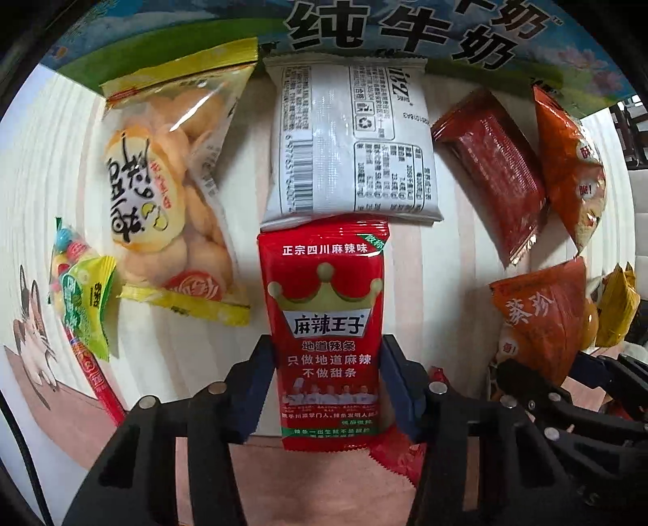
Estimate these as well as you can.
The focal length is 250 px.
camera range to the surface at (292,146) ... 0.116 metres.
straight-line distance the surface at (363,368) to the surface at (247,162) ... 0.127 metres.
closest between the surface at (294,276) and the surface at (247,162) ... The surface at (294,276).
the surface at (292,146) / the surface at (511,262) distance ... 0.156 metres.
farther object (the surface at (363,368) | the surface at (511,262)) ... The surface at (511,262).
measured depth of the surface at (289,399) ... 0.118 metres.
Euclidean distance the surface at (294,276) to the surface at (489,214) ... 0.128 metres.
measured depth of the surface at (489,214) ... 0.132 metres.
